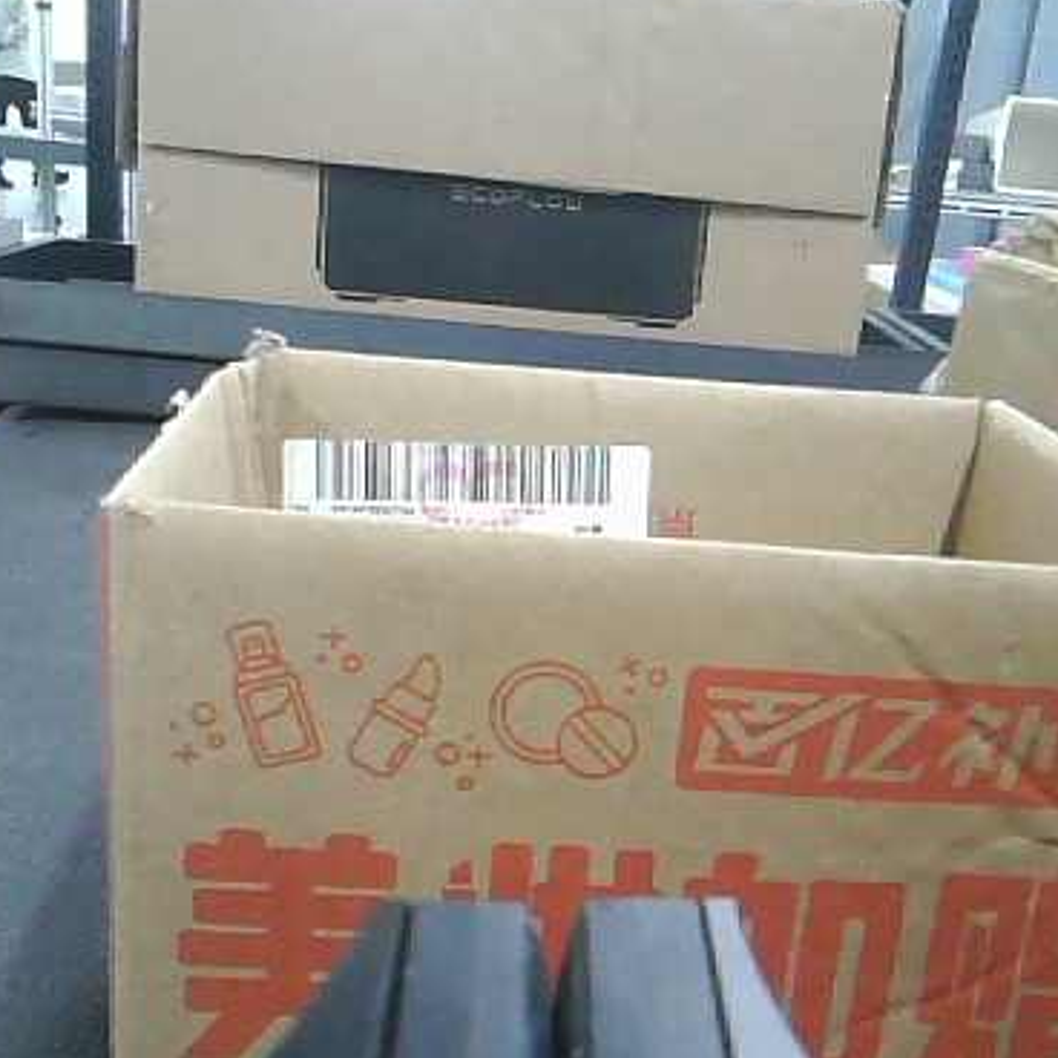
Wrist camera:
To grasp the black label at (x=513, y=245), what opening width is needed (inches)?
2.9 in.
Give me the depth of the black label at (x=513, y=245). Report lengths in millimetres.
907 mm.
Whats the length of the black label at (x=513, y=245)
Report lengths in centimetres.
24.4 cm.
